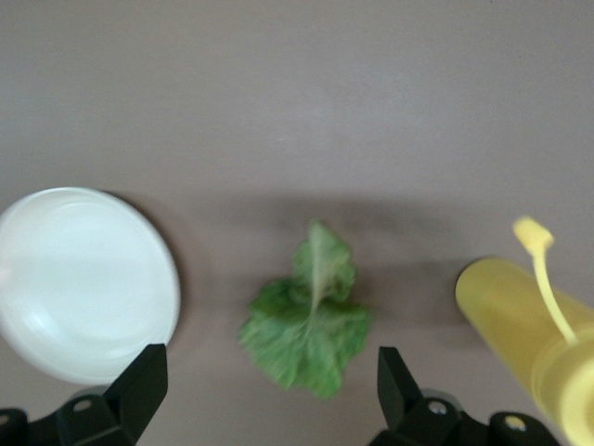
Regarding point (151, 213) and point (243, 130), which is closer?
point (243, 130)

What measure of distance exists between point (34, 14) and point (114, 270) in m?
0.249

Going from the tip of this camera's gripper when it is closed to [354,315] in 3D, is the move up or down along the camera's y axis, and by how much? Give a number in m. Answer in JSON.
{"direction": "down", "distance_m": 0.023}

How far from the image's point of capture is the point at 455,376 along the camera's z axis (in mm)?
345

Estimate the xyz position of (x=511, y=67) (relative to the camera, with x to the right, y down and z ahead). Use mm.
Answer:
(175, -130, 293)

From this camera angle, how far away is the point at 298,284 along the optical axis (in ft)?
1.112

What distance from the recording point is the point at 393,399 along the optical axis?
122mm

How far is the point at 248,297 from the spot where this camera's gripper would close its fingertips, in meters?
0.197

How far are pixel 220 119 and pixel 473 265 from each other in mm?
265

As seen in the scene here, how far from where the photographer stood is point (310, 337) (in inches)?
13.03

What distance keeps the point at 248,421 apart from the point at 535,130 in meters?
0.392

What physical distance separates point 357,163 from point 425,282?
5.03 inches

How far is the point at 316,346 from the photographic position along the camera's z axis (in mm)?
332

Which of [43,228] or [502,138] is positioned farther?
[43,228]

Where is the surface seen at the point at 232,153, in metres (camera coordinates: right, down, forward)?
(-0.062, -0.065, 0.332)

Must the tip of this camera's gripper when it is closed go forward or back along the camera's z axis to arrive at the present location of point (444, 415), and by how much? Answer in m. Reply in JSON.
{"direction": "back", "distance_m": 0.064}

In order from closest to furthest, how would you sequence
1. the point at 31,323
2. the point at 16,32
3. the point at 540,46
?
the point at 540,46
the point at 16,32
the point at 31,323

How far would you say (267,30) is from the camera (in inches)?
12.20

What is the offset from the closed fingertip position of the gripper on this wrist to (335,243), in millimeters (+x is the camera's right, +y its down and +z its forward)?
(42, -43, 152)

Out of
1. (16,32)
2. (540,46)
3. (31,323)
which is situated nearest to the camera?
(540,46)

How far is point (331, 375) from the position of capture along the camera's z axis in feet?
1.099

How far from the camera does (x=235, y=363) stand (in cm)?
37.0

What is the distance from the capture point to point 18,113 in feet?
1.143

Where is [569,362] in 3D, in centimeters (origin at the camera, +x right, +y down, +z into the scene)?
(13.4, 6.9, 17.7)

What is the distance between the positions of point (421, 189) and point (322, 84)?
0.127 metres

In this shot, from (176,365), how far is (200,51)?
1.023 ft

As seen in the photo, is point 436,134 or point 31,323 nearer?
point 436,134
